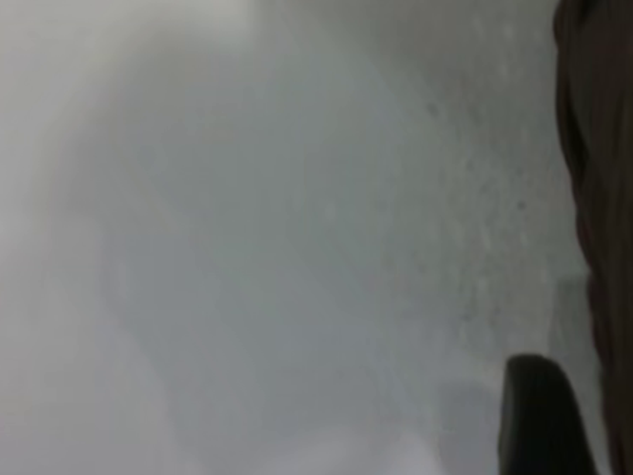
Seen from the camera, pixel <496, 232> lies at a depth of 17 cm.
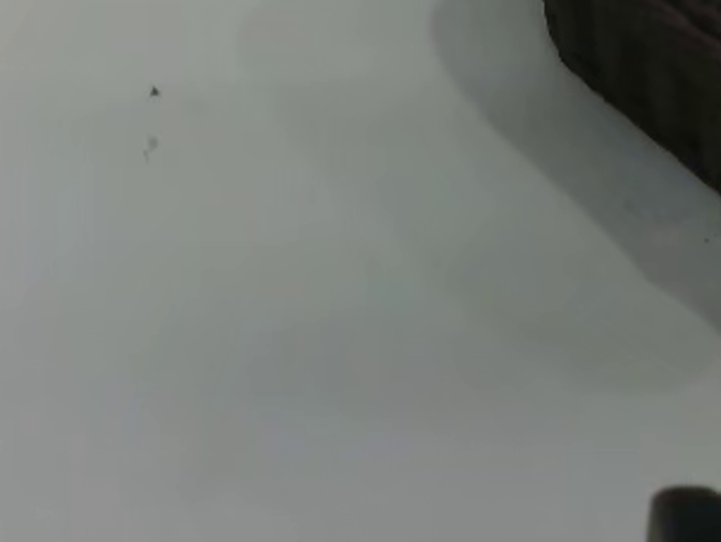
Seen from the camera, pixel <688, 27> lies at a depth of 39 cm.
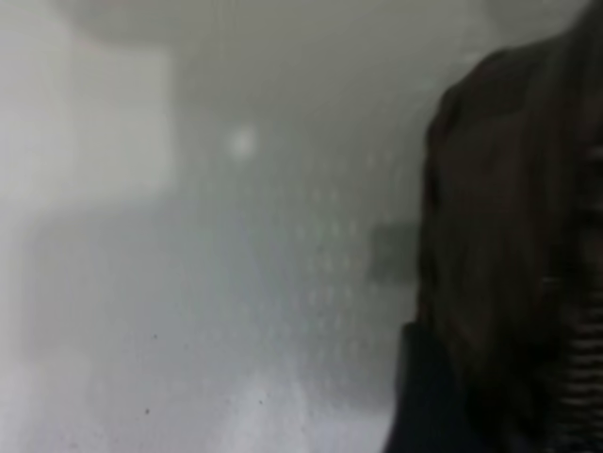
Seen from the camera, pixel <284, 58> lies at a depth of 15 cm.
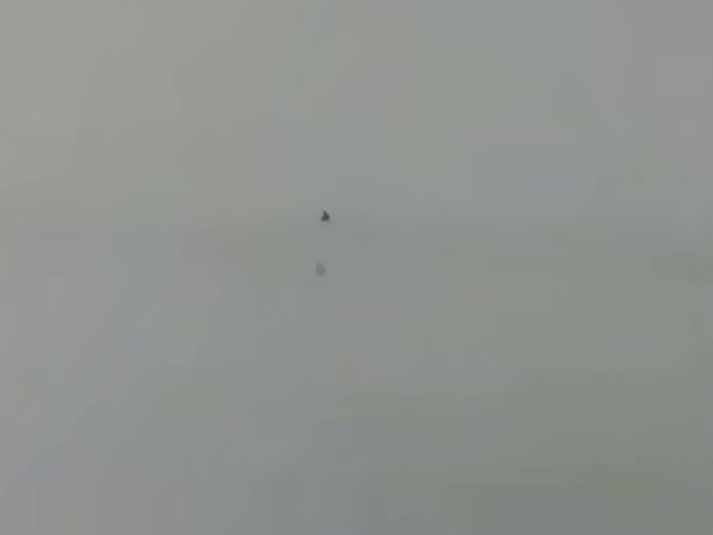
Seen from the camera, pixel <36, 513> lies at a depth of 46 cm.
